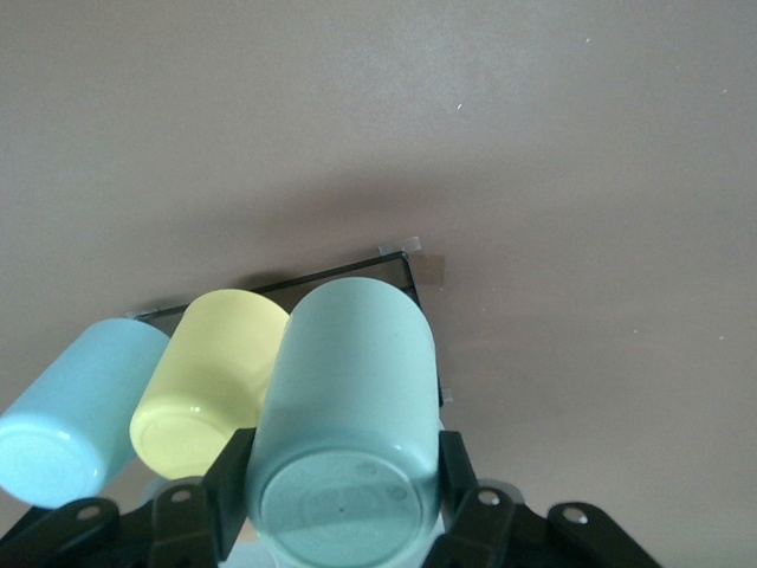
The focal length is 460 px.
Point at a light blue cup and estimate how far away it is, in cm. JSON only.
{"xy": [64, 432], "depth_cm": 21.0}
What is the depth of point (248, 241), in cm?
33.9
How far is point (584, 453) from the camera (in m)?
0.40
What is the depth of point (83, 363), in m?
0.24
